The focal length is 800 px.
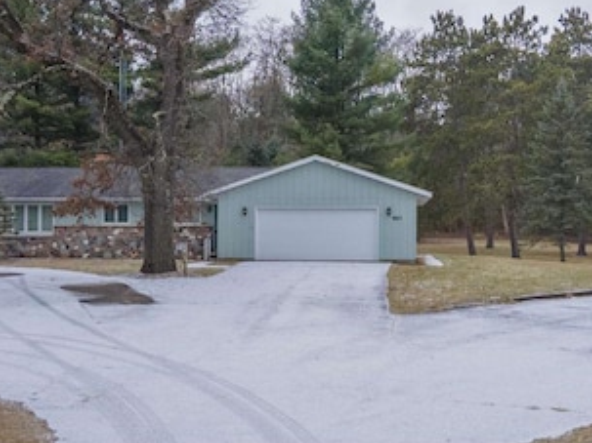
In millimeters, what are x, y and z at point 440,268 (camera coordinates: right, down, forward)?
(3864, 1253, 21305)

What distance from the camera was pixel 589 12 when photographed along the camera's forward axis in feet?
157

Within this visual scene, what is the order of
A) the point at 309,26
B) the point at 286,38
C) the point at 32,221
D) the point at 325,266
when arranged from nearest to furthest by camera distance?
the point at 325,266
the point at 32,221
the point at 309,26
the point at 286,38

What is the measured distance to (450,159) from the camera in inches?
1581

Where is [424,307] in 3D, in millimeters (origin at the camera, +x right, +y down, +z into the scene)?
(2182, 1453, 13480)

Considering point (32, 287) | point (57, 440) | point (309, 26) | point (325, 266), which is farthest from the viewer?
point (309, 26)

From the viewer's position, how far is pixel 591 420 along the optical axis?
20.3 ft

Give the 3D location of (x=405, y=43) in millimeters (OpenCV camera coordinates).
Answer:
(6190, -10038, 45309)

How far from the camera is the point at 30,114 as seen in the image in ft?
116

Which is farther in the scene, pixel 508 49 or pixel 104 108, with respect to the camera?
pixel 508 49

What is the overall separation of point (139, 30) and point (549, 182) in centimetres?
2482

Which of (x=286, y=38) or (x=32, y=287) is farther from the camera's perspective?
(x=286, y=38)

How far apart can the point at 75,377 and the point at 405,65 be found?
33.7 metres

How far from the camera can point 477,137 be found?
3854cm

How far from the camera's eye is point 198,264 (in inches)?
917

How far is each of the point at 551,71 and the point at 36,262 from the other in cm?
2673

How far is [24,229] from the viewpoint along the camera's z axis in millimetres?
28274

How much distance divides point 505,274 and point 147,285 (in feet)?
27.8

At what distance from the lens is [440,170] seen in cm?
4060

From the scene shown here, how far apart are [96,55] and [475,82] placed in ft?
81.0

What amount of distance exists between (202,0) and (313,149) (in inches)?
613

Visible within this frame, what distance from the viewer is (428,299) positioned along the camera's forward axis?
14.4 meters

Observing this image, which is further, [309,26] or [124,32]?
[309,26]
